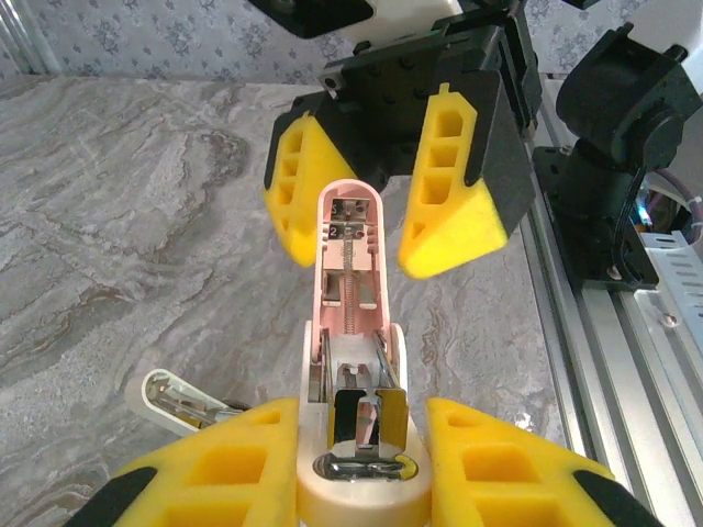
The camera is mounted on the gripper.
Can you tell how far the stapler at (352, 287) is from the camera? 12.9 cm
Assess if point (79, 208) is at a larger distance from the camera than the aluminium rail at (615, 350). yep
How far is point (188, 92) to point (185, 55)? 11.2 cm
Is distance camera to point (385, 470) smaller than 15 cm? yep
